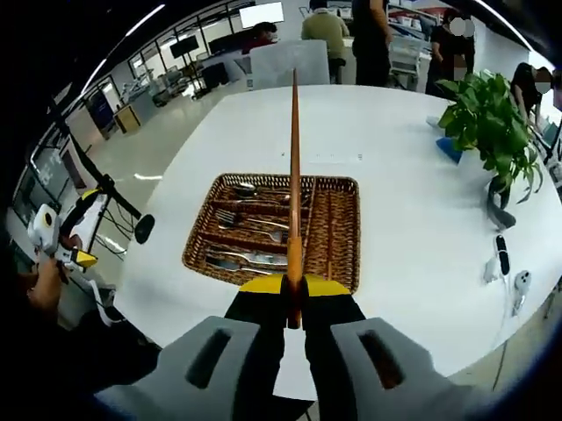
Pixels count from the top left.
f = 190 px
measured depth of the spot at (x=234, y=238)	35 cm
viewer distance to the tray @ (x=356, y=228)	33 cm
the spot at (x=441, y=193) distance from lens	38 cm
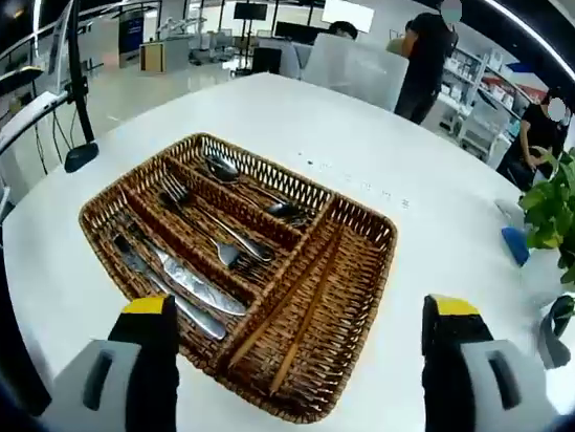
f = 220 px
measured depth of the spot at (x=129, y=319)	7 cm
viewer distance to the wicker tray @ (x=362, y=243)	29 cm
the spot at (x=146, y=85) distance from lens	302 cm
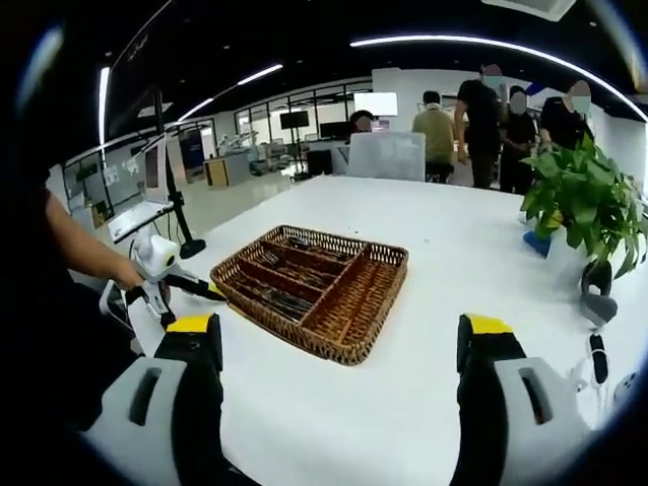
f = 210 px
measured depth of the spot at (x=186, y=161)	511 cm
viewer distance to the table @ (x=446, y=244)	49 cm
the spot at (x=372, y=145) distance from lens	110 cm
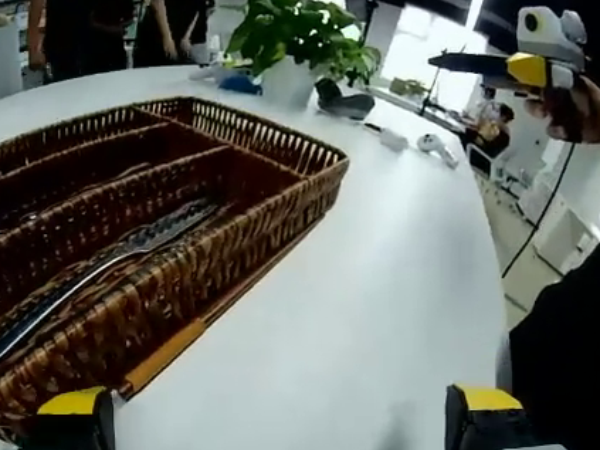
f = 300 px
measured depth of the large white table @ (x=353, y=327)	19 cm
viewer distance to the spot at (x=197, y=246)	13 cm
the spot at (x=329, y=200) distance from lens	29 cm
